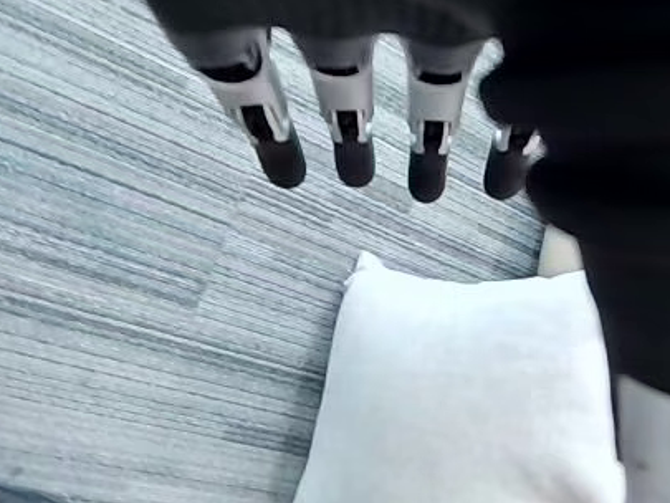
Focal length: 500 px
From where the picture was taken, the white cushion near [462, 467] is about 370 mm away.
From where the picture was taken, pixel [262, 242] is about 565 mm away.
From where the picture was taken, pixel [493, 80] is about 61 mm away.
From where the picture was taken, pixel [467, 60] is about 110 mm away.
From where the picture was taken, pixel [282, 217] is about 573 mm away.
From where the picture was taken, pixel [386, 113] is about 620 mm away.
